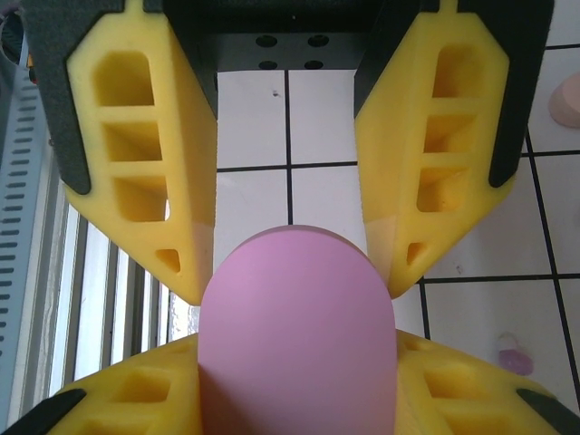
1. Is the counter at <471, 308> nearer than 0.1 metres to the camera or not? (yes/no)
no
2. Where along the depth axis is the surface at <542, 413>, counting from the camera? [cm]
5.5 centimetres
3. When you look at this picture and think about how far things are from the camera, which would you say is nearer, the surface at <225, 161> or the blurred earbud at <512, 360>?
the blurred earbud at <512, 360>
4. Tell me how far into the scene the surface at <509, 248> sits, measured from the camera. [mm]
276 millimetres
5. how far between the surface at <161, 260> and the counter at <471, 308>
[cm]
25.7 centimetres
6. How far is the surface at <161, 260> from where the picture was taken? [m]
0.079 metres
